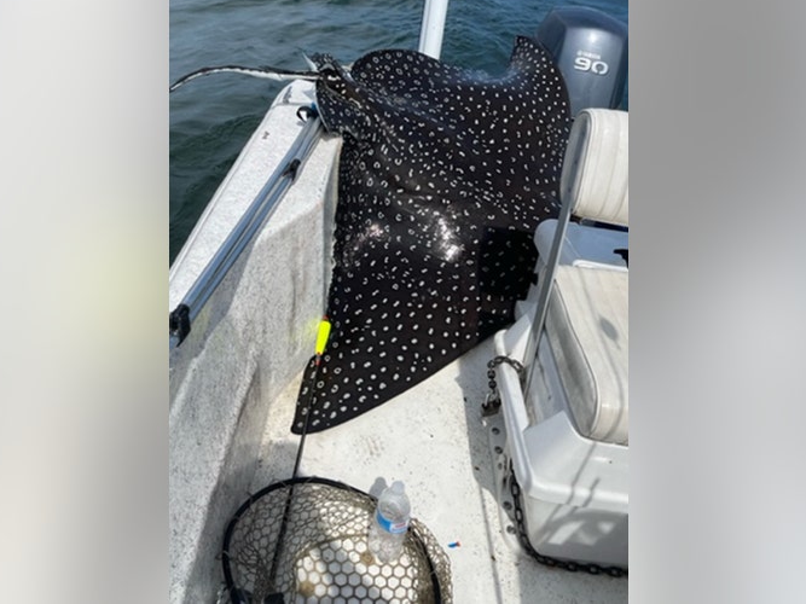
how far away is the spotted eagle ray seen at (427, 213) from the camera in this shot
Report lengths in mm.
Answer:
The spotted eagle ray seen at (427, 213) sits about 2846 millimetres away.
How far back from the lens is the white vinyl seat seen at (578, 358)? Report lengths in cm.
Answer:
I'd say 206 centimetres.
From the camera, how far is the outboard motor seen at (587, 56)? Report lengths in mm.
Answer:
Depth: 3949 millimetres.
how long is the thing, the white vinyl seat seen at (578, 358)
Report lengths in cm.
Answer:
Maybe 91 centimetres.
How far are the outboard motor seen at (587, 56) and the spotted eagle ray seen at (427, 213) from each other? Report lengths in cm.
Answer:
My estimate is 141 centimetres.
